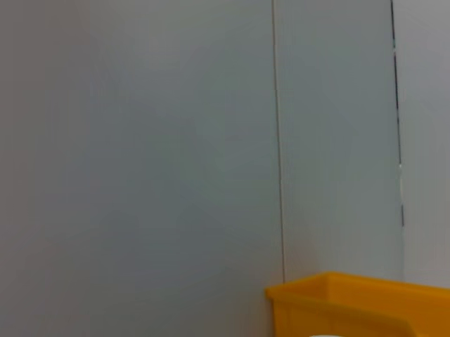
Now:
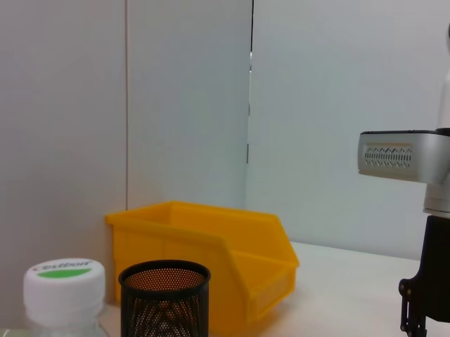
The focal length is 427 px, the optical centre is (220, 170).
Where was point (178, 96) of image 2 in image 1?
[327, 160]
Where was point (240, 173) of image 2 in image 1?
[395, 238]
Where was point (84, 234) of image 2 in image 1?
[247, 309]
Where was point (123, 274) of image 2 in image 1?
out of view
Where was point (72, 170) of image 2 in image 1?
[234, 244]
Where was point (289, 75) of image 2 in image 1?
[445, 127]
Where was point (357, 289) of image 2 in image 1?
out of view
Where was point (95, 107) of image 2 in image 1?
[252, 179]
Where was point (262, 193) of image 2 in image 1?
[424, 259]
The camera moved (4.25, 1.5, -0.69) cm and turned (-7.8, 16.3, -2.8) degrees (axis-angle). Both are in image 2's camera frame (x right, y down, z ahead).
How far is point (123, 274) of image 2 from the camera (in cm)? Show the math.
In image 1: out of view, so can't triangulate
Estimated depth ≈ 39.2 cm
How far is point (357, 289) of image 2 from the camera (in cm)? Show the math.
In image 1: out of view, so can't triangulate
Estimated depth ≈ 64.3 cm
